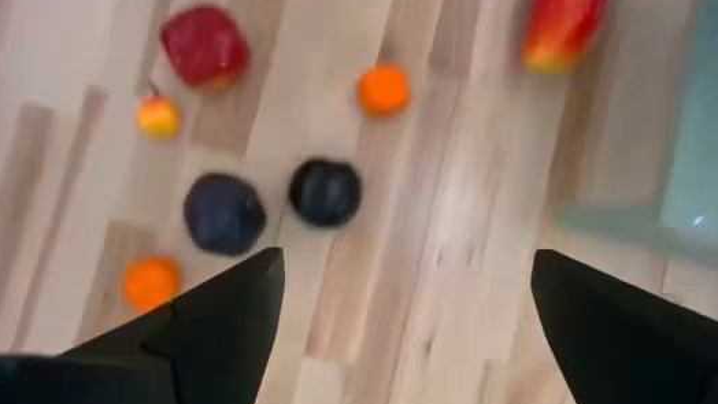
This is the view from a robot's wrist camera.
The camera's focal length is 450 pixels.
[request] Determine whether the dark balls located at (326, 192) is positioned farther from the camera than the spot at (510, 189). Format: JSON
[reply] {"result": false}
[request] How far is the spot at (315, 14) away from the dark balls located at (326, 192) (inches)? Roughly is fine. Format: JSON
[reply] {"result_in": 6}
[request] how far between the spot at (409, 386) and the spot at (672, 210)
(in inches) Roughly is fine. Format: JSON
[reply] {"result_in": 9}
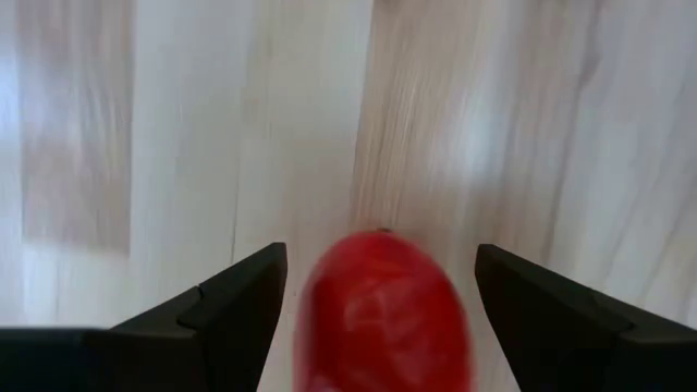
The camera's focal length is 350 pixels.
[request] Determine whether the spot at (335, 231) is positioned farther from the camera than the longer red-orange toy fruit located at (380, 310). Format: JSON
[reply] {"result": true}
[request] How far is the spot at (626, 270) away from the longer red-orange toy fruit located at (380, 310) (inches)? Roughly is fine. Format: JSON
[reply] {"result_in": 4}
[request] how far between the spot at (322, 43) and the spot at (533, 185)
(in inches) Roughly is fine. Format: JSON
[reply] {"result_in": 4}
